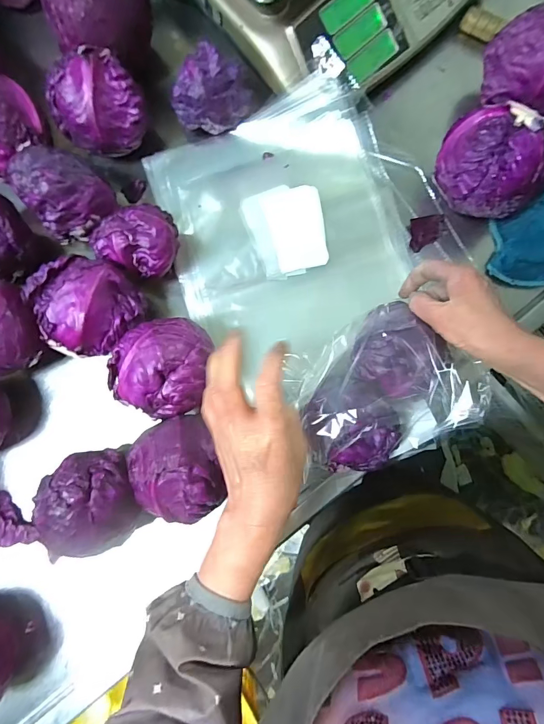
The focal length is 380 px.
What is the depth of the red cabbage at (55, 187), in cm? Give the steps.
Edge pixels: (23, 149), (95, 227)
Physical size ~ 12.2 cm
Apparent size = sqrt((95 - 23)**2 + (227 - 149)**2) = 106 px
Depth = focal length * physical size / apparent size = 380 * 12.2 / 106 = 43.7 cm
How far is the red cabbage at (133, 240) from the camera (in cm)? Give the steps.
Edge pixels: (88, 240), (179, 241)
Physical size ~ 10.5 cm
Apparent size = sqrt((179 - 88)**2 + (241 - 240)**2) = 91 px
Depth = focal length * physical size / apparent size = 380 * 10.5 / 91 = 43.8 cm
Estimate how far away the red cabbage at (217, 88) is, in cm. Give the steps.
Edge pixels: (210, 43), (210, 135)
Physical size ~ 11.3 cm
Apparent size = 135 - 43 = 92 px
Depth = focal length * physical size / apparent size = 380 * 11.3 / 92 = 46.7 cm
